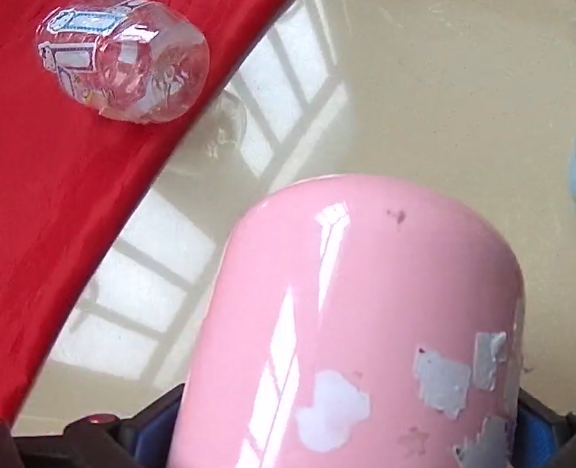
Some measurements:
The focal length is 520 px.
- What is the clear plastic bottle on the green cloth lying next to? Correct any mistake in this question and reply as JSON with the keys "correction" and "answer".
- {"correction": "The cloth under the bottle is red, not green.", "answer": "The bottle is lying near the edge of the red cloth, beside the shiny beige surface."}
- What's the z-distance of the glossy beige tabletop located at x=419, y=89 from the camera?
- 26.4 cm
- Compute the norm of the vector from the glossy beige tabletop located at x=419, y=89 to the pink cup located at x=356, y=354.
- 21.4 cm
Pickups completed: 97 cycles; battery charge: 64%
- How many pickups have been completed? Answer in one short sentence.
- 97 pickup cycles have been completed.
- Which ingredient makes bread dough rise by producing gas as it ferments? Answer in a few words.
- Yeast.
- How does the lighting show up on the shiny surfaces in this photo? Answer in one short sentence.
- Bright, window-like reflections show on the beige surface, and there are white streaks of glare on the pink object.
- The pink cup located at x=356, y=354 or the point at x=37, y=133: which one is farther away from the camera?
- The point at x=37, y=133
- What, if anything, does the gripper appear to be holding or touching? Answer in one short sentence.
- The gripper appears to be holding a glossy pink cup-like object with worn white patches.
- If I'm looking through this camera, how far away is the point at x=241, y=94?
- 29.0 cm
